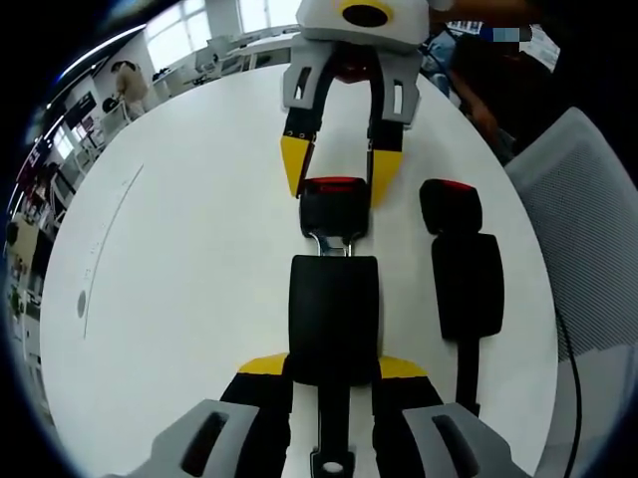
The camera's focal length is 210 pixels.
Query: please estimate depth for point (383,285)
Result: Approximately 147 mm.
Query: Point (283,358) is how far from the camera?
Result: Roughly 97 mm.
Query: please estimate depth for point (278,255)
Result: Around 158 mm.
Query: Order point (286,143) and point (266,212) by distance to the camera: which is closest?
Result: Point (286,143), it seems.
